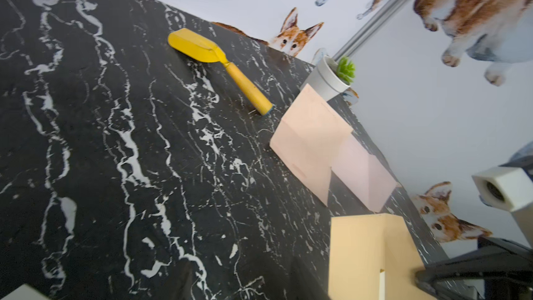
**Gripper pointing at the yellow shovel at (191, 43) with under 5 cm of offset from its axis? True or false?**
False

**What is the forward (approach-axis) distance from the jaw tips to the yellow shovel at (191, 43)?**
29.8 cm

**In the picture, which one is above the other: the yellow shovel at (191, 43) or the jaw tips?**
The yellow shovel at (191, 43)

